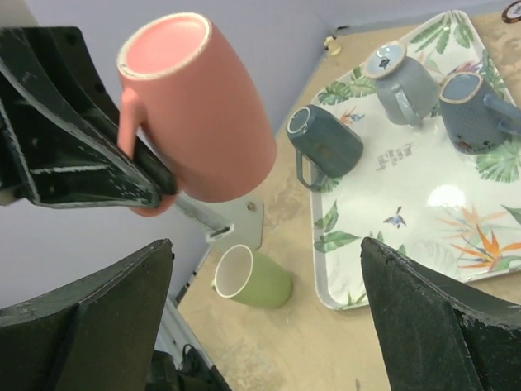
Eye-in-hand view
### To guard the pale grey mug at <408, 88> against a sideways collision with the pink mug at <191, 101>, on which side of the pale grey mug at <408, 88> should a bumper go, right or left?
left

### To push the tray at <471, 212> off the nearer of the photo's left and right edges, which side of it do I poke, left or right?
left

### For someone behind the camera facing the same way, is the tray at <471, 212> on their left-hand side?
no

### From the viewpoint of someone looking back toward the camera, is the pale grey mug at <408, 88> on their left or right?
left

